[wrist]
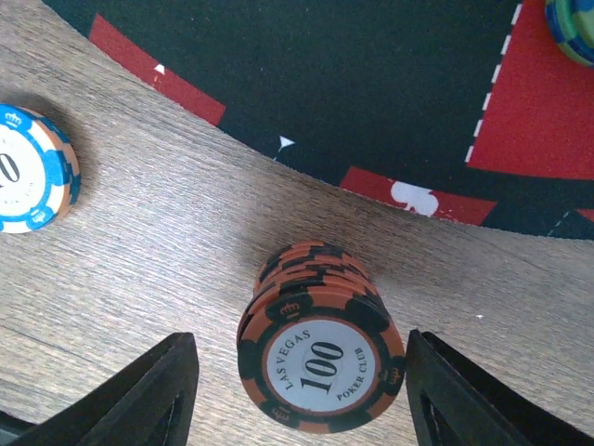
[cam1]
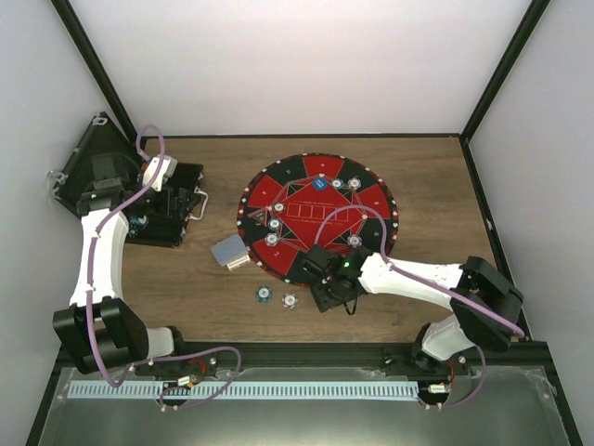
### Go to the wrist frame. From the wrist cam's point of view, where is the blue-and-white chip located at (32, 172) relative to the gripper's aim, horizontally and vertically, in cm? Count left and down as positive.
(8.2, -3.9)

